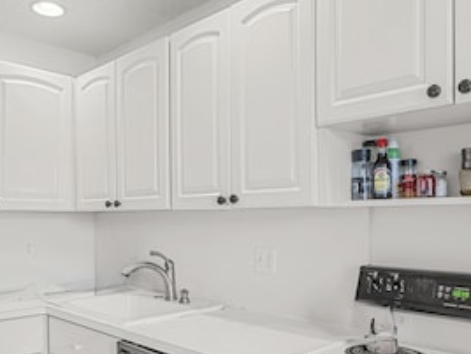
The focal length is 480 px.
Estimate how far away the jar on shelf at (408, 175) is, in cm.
162.2
